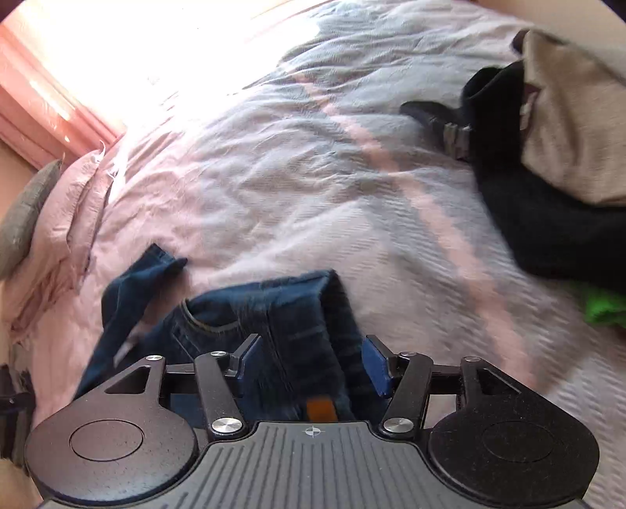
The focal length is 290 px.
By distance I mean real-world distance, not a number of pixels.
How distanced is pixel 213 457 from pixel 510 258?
25.3 cm

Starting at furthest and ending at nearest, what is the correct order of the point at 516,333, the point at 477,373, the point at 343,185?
the point at 343,185 > the point at 516,333 > the point at 477,373

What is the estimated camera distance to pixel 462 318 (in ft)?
0.672

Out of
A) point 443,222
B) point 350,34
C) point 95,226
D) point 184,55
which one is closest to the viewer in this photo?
point 443,222

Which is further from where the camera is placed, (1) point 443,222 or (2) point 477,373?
(1) point 443,222

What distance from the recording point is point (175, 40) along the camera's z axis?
4.435ft

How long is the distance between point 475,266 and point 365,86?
1.195 feet

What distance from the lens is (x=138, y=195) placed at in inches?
22.96

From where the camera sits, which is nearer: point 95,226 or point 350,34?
point 350,34

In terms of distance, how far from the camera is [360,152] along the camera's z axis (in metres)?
0.338

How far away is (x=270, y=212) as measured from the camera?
35.9 cm

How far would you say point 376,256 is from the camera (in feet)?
0.845

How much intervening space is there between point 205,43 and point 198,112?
150.7cm

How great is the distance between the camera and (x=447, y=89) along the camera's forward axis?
0.328 meters

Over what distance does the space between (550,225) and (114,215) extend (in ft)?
2.780

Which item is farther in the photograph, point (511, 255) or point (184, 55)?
point (184, 55)

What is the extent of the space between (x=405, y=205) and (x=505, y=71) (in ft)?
0.662

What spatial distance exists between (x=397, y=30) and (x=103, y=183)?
95.1 centimetres

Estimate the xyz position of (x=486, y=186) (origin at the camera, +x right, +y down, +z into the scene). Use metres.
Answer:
(0.173, -0.083, 0.241)

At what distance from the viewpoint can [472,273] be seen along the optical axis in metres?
0.217

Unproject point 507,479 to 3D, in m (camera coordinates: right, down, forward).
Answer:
(0.036, 0.039, 0.033)

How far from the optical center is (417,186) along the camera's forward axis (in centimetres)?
28.5

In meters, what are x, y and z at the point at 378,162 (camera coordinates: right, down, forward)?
(0.078, -0.127, 0.320)
